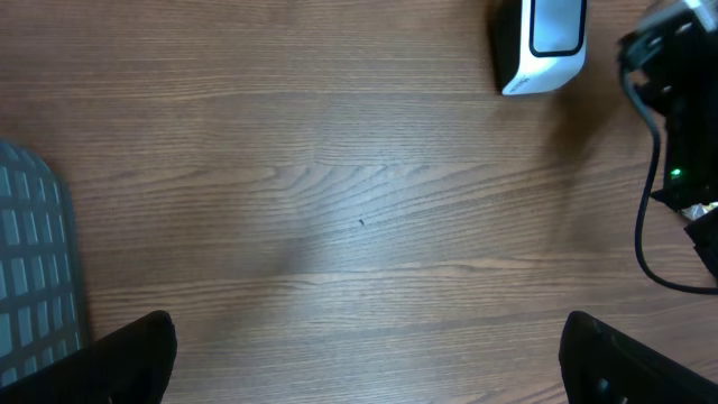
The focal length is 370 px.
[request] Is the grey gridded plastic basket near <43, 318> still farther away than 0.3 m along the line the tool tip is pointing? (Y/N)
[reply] N.
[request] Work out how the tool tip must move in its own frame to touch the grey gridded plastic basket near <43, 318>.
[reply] Left by 9.8 in, then down by 5.2 in, then forward by 5.6 in.
